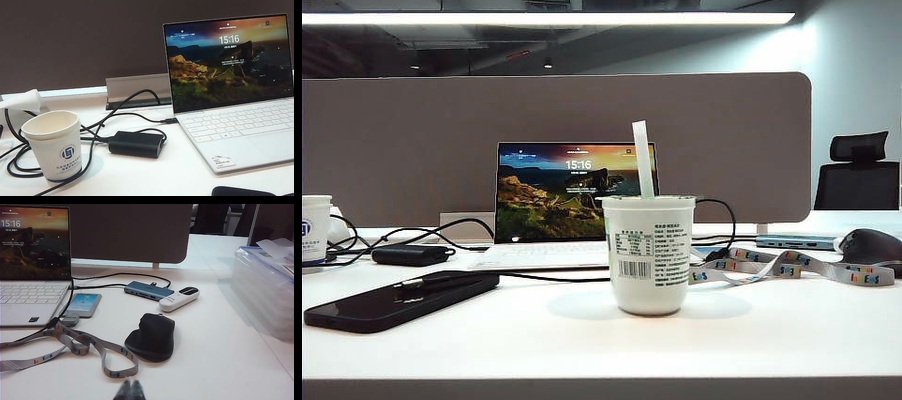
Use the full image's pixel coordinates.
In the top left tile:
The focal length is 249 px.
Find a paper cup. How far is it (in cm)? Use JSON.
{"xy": [56, 146], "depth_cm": 33.1}
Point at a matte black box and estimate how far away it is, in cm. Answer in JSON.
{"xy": [136, 144], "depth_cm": 42.5}
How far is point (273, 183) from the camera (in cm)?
34.6
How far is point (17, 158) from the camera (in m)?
0.437
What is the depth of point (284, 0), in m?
0.655
